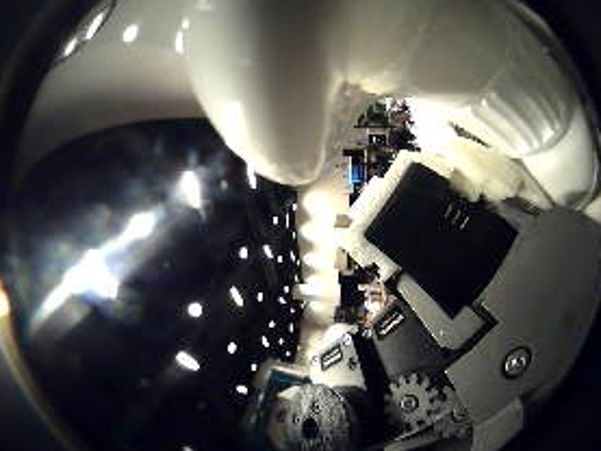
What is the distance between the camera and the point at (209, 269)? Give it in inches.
127.1 inches.
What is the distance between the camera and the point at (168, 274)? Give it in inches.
93.6 inches.
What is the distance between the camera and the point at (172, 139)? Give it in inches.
90.8 inches.
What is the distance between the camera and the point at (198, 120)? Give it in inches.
106.4 inches.
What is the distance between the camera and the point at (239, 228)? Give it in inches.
159.2 inches.
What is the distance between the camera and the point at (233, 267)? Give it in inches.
151.9 inches.
